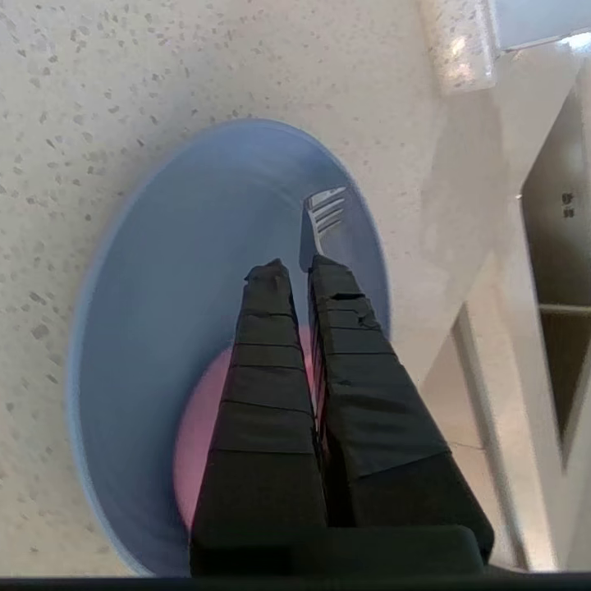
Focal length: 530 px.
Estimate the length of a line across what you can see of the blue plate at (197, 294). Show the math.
True size ≈ 15.8 cm
Edges: (95, 514), (277, 122)
Apparent size = √((277 − 95)² + (514 − 122)²) = 432 px
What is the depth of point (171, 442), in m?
0.21
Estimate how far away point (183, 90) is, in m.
0.21
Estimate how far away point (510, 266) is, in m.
0.54
